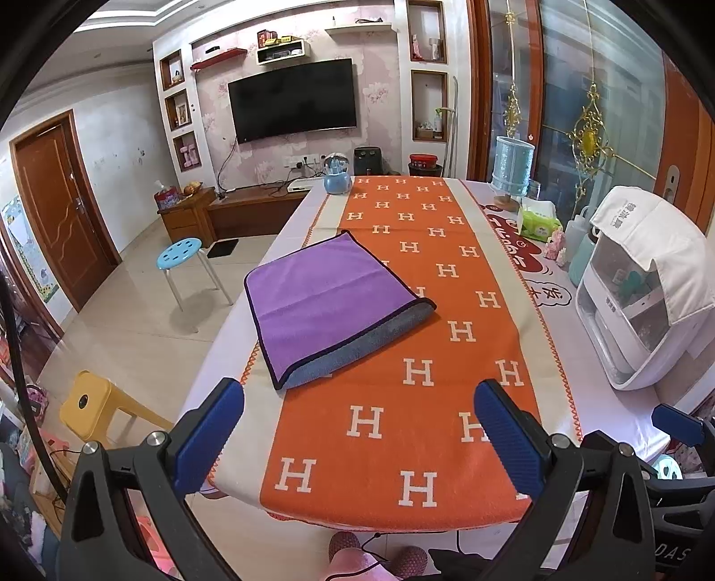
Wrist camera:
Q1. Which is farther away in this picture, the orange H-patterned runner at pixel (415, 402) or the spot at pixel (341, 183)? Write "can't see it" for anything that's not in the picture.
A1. the spot at pixel (341, 183)

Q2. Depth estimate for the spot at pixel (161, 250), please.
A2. 95.6 inches

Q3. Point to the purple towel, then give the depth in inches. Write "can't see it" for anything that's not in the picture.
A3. (326, 299), 20.5 inches

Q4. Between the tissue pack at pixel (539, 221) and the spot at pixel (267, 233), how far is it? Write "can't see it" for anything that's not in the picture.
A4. 87.4 inches

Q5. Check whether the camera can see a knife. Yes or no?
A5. no

